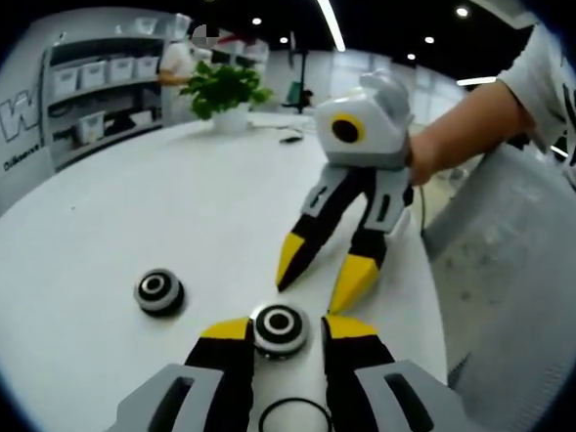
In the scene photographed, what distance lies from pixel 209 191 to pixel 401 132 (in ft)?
0.923

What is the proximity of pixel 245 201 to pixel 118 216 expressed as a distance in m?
0.203

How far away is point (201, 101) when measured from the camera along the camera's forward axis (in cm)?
63.7

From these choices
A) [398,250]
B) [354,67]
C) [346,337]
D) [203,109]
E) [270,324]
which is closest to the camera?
[346,337]

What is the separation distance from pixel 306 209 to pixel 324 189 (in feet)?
0.088

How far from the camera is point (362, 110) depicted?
133 millimetres

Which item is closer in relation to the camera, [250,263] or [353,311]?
[353,311]

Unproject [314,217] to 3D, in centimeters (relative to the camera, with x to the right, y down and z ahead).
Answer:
(2.3, 0.1, 18.0)

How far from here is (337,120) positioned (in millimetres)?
146

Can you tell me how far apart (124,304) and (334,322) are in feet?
0.565

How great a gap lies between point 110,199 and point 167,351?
32.0 centimetres

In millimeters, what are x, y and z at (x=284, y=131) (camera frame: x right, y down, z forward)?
(-16, -360, 835)

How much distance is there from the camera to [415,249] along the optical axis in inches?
8.91

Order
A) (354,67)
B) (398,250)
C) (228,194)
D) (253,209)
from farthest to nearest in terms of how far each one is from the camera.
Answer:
(354,67), (228,194), (253,209), (398,250)

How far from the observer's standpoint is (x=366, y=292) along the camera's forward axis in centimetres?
17.0

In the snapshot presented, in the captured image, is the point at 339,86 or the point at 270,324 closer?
the point at 270,324

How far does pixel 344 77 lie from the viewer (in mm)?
4206

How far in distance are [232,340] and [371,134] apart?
160 millimetres

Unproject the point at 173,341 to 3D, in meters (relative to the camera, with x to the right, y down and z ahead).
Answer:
(-0.083, 0.091, 0.114)

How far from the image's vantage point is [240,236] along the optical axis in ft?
0.746

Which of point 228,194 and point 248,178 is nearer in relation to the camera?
point 228,194

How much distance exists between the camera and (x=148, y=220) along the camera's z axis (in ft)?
0.774

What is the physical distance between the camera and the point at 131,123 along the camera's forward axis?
1.692m
